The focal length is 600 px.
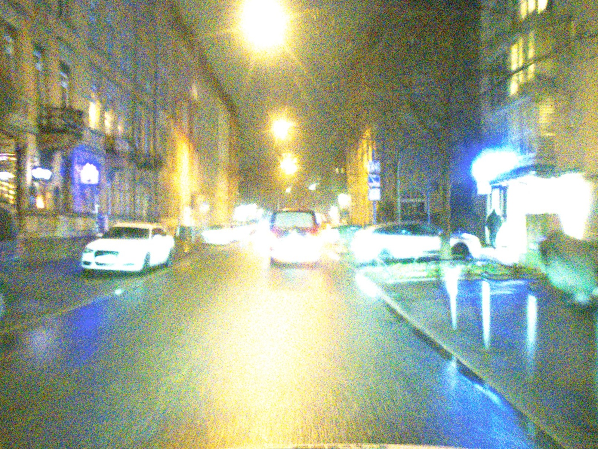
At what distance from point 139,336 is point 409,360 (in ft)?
12.0

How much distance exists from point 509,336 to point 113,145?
25.8 m

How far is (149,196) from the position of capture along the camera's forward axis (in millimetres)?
38951

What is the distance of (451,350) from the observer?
7.64 m

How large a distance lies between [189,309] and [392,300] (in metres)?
4.13

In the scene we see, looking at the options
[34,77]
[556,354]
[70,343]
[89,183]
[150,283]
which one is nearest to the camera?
[556,354]

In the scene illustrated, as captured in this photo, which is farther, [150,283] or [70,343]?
[150,283]

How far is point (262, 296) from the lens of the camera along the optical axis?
41.5 ft

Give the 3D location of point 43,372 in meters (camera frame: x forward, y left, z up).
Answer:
(6.31, 2.64, -1.46)

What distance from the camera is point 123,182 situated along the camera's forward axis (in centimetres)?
3273

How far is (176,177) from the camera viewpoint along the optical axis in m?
46.4

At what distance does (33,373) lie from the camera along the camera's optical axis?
20.6 ft

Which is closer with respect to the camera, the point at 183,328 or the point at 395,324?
the point at 183,328

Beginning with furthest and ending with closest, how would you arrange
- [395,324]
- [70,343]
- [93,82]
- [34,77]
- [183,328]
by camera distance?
[93,82] > [34,77] > [395,324] > [183,328] > [70,343]

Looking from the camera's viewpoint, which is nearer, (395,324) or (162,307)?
(395,324)

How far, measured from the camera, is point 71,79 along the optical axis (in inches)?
983

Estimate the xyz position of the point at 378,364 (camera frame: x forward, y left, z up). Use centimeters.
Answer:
(691, -91, -153)

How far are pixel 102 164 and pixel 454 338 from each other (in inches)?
927

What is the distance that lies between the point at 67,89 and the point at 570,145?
20.3 meters

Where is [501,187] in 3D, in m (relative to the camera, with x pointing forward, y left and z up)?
(31.08, -10.47, 1.82)

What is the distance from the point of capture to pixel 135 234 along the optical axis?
17.8 metres

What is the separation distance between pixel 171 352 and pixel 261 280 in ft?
29.7

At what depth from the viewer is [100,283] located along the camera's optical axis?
1701cm
